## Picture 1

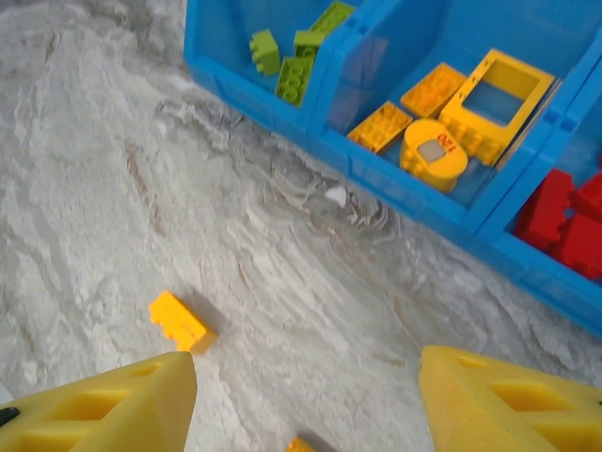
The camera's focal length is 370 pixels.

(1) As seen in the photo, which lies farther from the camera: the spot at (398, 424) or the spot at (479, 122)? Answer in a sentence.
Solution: From the camera's viewpoint, the farther of the spot at (398, 424) and the spot at (479, 122) is the spot at (479, 122).
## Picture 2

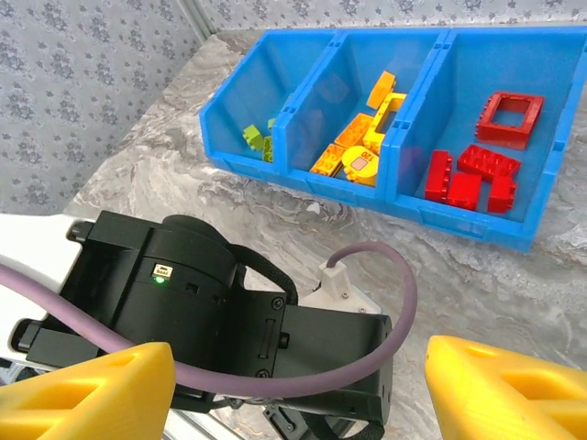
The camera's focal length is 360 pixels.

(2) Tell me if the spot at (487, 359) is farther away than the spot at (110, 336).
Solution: No.
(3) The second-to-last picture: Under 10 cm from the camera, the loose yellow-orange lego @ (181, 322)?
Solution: No.
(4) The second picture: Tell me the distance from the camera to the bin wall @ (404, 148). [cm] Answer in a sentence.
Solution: The camera's distance to the bin wall @ (404, 148) comes out to 38.5 cm.
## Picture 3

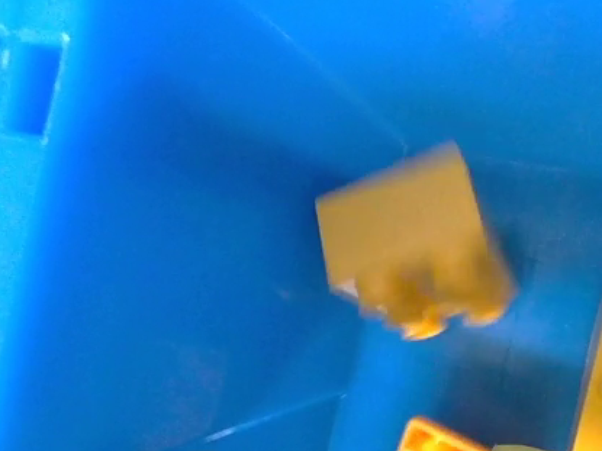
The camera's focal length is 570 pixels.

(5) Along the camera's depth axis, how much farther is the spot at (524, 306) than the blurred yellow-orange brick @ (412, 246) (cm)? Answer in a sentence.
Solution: Measured from the camera, the spot at (524, 306) sits behind the blurred yellow-orange brick @ (412, 246) by 2.2 cm.
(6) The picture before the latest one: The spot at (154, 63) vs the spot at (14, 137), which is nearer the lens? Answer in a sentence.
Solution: Comparing how far the spot at (154, 63) and the spot at (14, 137) are from the camera, the nearer is the spot at (14, 137).
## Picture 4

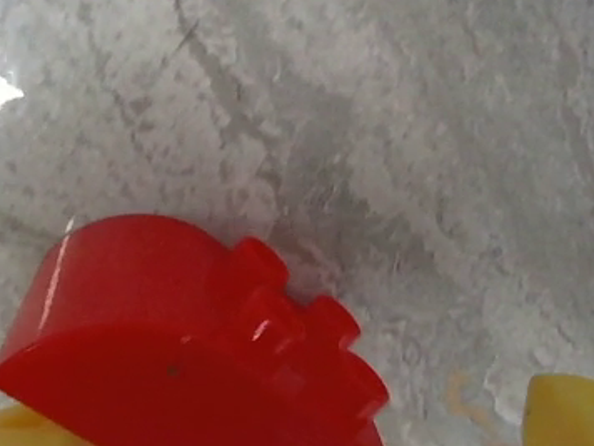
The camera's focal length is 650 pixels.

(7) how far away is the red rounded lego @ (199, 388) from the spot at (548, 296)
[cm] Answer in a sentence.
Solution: distance from the spot at (548, 296) to the red rounded lego @ (199, 388) is roughly 6.8 cm
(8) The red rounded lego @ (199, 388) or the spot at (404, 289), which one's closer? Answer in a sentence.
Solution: The spot at (404, 289) and the red rounded lego @ (199, 388) differ in depth, and the closer of them is the red rounded lego @ (199, 388).
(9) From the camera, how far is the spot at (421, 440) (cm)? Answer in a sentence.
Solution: From the viewpoint of this photo, the spot at (421, 440) is 12.8 cm away.
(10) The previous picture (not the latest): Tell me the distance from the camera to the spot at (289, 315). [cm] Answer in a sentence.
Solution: Looking through the camera, the spot at (289, 315) is about 12.3 cm away.
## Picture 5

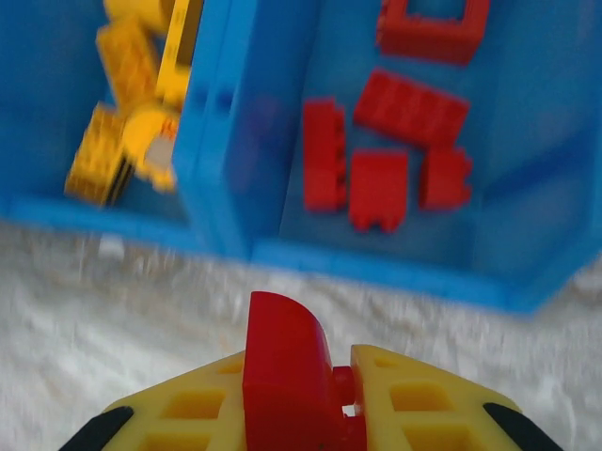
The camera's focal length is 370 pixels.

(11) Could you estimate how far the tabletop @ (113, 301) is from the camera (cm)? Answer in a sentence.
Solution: The z-distance from the camera to the tabletop @ (113, 301) is 26.3 cm.
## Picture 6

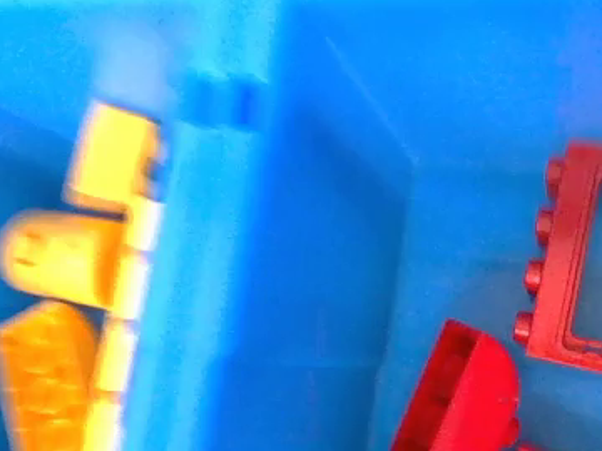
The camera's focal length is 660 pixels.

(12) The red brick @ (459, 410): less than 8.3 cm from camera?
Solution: No.
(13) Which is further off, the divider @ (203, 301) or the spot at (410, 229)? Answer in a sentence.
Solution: Between the spot at (410, 229) and the divider @ (203, 301), the one that lies farther from the camera is the spot at (410, 229).
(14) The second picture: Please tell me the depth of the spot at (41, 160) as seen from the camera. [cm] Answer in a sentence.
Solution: The camera sees the spot at (41, 160) at a depth of 72.4 cm.
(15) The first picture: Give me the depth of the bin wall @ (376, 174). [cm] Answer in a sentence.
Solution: The camera is separated from the bin wall @ (376, 174) by 28.9 cm.
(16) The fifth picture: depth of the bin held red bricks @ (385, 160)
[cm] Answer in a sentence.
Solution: From the lens, the bin held red bricks @ (385, 160) are about 21.0 cm away.
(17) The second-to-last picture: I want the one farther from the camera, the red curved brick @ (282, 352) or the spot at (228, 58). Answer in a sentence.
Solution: Of the red curved brick @ (282, 352) and the spot at (228, 58), the camera is farther from the spot at (228, 58).
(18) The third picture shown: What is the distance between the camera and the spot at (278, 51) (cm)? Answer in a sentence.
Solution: The range from the camera to the spot at (278, 51) is 10.0 cm.
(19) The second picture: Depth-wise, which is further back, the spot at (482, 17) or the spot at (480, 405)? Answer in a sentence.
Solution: Between the spot at (482, 17) and the spot at (480, 405), the more distant from the lens is the spot at (482, 17).
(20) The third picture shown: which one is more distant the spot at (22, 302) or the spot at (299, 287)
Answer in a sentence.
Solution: Comparing the spot at (22, 302) with the spot at (299, 287), the object at greater depth is the spot at (299, 287).
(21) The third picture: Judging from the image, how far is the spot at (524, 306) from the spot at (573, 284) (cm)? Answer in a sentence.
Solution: The real-world distance between the spot at (524, 306) and the spot at (573, 284) is approximately 1.3 cm.
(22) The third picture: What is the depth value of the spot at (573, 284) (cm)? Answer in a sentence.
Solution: From the lens, the spot at (573, 284) is about 13.4 cm away.
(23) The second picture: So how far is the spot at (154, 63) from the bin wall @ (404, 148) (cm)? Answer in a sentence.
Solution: The straight-line distance between the spot at (154, 63) and the bin wall @ (404, 148) is 73.9 cm.
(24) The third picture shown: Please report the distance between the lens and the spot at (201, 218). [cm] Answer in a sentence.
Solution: From the look of it, the spot at (201, 218) is 9.2 cm from the camera.
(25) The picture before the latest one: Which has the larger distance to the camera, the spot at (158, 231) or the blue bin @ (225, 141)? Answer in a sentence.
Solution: For the spot at (158, 231) versus the blue bin @ (225, 141), the deeper object is the spot at (158, 231).
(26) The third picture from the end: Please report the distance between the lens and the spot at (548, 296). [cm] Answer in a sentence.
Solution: The distance from the camera to the spot at (548, 296) is 11.8 cm.
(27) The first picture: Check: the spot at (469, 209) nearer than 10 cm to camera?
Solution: No.
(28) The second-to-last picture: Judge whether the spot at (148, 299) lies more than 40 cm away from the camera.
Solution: No.
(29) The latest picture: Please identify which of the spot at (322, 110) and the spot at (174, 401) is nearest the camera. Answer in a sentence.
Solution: Between the spot at (174, 401) and the spot at (322, 110), the nearer to the camera turns out to be the spot at (174, 401).
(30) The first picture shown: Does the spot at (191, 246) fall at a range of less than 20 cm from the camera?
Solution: No.
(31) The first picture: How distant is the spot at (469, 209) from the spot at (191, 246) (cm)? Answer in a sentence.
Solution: The spot at (191, 246) and the spot at (469, 209) are 23.0 cm apart.
